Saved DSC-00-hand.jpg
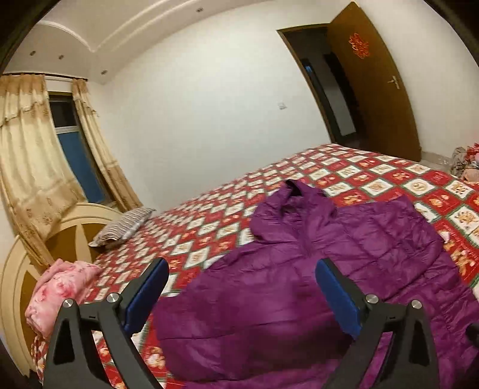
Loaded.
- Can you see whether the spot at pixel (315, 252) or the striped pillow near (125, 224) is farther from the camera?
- The farther one is the striped pillow near (125, 224).
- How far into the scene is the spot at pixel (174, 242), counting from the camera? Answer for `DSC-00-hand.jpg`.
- 0.73 meters from the camera.
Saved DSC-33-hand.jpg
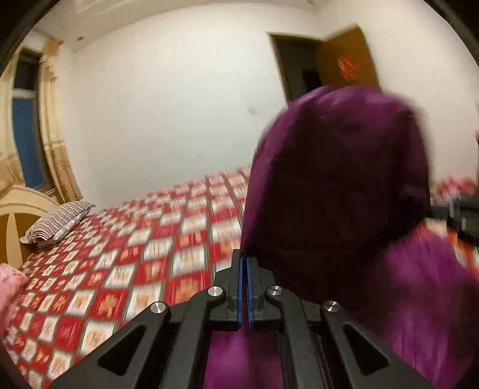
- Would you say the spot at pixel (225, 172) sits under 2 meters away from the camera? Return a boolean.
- True
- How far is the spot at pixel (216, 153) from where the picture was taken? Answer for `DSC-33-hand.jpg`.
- Around 1.87 meters.
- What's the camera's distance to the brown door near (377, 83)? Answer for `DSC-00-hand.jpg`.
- The brown door near (377, 83) sits about 1.39 meters away.
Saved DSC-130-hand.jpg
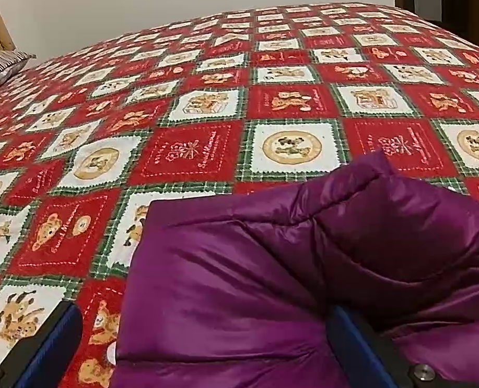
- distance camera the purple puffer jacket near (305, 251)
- Maybe 0.10 meters.
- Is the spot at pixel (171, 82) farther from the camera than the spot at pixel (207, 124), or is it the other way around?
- The spot at pixel (171, 82), I'd say.
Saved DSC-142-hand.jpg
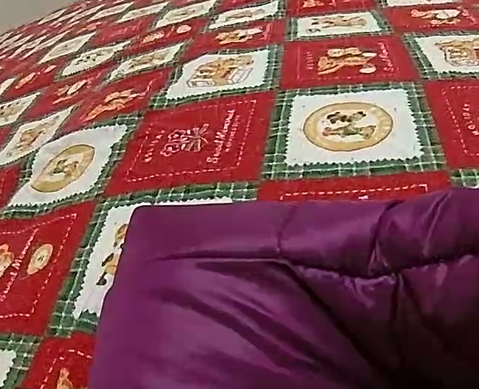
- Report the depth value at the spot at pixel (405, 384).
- Somewhere near 0.09 meters.
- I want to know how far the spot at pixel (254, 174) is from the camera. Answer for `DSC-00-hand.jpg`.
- It's roughly 1.23 meters from the lens.
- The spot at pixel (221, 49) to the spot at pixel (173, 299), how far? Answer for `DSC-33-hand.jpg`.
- 2.28 meters or so.
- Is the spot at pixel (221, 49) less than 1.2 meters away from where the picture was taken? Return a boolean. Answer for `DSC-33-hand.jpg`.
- False
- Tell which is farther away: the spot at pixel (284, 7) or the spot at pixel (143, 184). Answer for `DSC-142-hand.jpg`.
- It would be the spot at pixel (284, 7).
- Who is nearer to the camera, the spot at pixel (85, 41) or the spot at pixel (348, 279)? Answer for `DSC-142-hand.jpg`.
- That would be the spot at pixel (348, 279).
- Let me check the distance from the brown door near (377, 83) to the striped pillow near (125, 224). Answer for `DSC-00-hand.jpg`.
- Best guess: 3.02 meters.
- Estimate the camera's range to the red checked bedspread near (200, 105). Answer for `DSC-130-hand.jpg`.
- About 0.36 meters.
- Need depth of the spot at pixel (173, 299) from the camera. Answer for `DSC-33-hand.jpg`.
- Estimated at 0.27 meters.
